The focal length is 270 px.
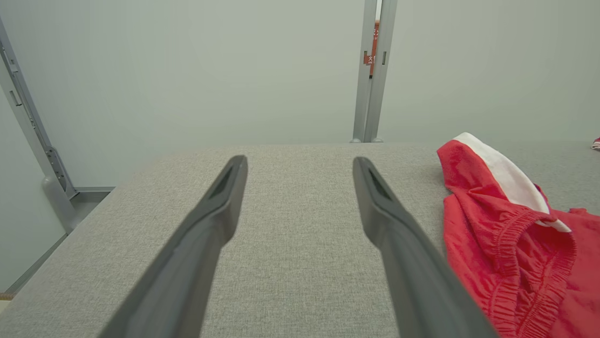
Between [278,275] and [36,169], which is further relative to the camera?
[36,169]

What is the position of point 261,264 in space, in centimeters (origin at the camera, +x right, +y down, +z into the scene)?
(-3.8, 9.5, 27.0)

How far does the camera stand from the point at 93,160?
2.772 feet

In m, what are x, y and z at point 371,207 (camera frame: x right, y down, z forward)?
(0.023, 0.012, 0.087)

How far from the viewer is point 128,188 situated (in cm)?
40.8

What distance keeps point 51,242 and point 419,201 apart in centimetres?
87.3

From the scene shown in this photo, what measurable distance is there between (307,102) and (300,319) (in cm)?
63.1

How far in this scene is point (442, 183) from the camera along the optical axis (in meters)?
0.378

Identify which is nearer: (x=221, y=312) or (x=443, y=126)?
(x=221, y=312)

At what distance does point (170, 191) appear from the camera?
0.383 m

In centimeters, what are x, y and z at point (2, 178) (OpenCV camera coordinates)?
(-64.0, 2.4, 52.2)

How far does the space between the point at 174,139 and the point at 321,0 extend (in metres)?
0.585

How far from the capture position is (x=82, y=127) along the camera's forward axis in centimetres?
78.5

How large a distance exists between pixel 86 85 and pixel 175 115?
0.872 ft

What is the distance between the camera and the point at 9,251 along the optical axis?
1.785 ft

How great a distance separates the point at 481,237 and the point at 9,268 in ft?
2.890

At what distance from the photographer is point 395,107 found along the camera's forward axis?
2.579 feet

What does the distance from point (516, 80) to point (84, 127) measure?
1.308 m

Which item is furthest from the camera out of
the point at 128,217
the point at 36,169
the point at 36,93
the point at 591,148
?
the point at 36,93

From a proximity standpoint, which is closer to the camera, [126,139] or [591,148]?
[591,148]

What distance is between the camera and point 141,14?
2.080 ft

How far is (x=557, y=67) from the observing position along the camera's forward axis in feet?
2.389

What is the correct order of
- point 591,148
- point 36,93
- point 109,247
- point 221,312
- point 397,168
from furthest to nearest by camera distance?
point 36,93, point 591,148, point 397,168, point 109,247, point 221,312
